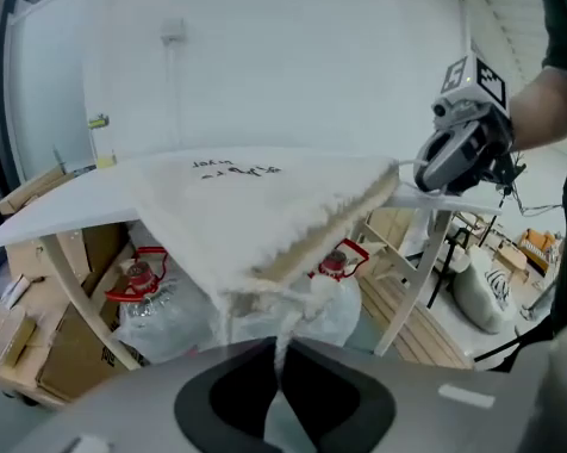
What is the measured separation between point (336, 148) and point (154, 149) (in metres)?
0.863

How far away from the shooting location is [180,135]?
653 mm

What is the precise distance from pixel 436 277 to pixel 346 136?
179.7cm

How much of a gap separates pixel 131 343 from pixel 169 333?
4.76 inches

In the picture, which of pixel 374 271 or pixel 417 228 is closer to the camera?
pixel 374 271

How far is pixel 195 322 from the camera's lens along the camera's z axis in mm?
489

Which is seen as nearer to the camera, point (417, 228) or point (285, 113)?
point (285, 113)

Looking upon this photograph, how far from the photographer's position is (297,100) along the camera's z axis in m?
0.747

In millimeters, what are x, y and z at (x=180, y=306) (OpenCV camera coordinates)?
(-313, 237, 462)

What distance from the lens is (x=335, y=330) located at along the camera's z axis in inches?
19.75

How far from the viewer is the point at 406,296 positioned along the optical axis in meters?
0.549

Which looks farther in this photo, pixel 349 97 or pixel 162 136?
pixel 349 97

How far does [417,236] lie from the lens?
177.2 cm

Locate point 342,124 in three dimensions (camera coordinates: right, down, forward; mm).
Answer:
(304, -536, 870)

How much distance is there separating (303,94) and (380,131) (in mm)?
535

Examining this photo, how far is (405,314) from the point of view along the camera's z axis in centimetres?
55.0

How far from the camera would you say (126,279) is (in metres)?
0.529

